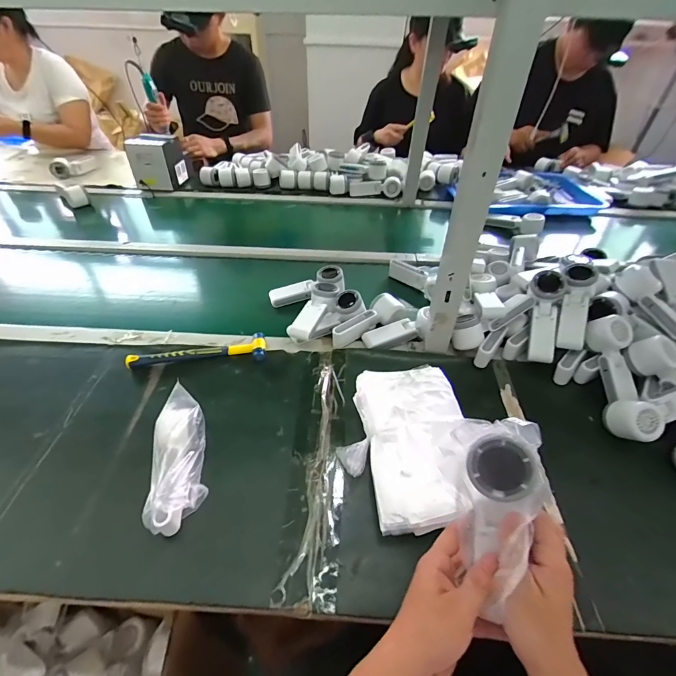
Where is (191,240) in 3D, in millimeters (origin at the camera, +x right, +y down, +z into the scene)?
(-718, -476, 1821)

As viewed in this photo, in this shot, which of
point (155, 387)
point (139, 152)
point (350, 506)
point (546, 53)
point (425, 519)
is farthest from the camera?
point (546, 53)

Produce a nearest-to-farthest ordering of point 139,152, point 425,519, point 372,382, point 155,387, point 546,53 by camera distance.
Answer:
point 425,519 → point 372,382 → point 155,387 → point 139,152 → point 546,53

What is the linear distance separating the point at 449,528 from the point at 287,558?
0.214m

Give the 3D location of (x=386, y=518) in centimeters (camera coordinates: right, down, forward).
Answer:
(5.9, 22.0, 45.4)

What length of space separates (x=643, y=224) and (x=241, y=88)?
1564mm

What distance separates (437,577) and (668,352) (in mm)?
537

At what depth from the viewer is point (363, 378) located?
582mm

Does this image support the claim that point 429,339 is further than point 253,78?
No

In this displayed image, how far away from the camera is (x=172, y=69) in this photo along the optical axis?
4.727ft

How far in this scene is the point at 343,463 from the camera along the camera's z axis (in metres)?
0.536

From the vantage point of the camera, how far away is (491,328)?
69.2 cm

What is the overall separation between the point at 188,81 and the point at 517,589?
1.835 m

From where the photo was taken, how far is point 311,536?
472mm

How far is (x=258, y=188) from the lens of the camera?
1.283 meters

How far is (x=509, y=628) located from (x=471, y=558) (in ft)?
0.183

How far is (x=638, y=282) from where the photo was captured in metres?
0.725

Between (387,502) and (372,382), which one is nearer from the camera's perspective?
(387,502)

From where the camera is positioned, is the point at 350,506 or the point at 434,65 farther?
the point at 434,65

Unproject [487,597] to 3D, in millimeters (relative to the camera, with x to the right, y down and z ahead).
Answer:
(128, 221, 317)

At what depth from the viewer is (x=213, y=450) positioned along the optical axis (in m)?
0.558

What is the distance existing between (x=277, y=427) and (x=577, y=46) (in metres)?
1.686

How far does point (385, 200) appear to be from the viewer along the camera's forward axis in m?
1.216
